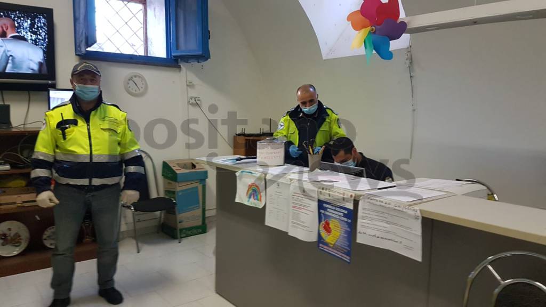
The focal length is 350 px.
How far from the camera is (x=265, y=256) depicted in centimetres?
202

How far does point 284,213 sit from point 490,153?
185 centimetres

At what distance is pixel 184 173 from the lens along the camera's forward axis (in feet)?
11.7

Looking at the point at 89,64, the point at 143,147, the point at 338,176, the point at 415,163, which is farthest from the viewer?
the point at 143,147

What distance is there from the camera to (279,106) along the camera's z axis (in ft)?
14.6

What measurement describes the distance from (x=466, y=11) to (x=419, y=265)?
1033 mm

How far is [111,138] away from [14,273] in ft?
5.06

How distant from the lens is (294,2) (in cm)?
350

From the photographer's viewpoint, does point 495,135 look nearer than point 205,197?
Yes

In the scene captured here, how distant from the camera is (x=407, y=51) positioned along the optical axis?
3.00m

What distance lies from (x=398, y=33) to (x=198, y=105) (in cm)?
283

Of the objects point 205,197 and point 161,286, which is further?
point 205,197

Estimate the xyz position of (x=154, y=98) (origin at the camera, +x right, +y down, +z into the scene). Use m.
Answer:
(-1.27, -0.59, 3.73)

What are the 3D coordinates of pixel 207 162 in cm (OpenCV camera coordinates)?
(-42, 6, 221)

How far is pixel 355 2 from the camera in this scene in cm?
349

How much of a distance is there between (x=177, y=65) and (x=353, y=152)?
2.40m

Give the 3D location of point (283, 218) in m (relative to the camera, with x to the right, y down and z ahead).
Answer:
(0.05, 0.32, 1.74)

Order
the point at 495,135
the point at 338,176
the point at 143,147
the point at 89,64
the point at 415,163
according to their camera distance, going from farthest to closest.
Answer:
the point at 143,147 > the point at 415,163 > the point at 495,135 > the point at 89,64 > the point at 338,176

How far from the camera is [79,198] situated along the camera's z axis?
2.19 metres

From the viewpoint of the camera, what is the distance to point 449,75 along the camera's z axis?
2.80 metres

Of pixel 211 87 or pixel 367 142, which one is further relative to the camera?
pixel 211 87

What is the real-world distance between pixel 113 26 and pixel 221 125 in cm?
155

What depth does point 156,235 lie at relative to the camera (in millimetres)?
3729
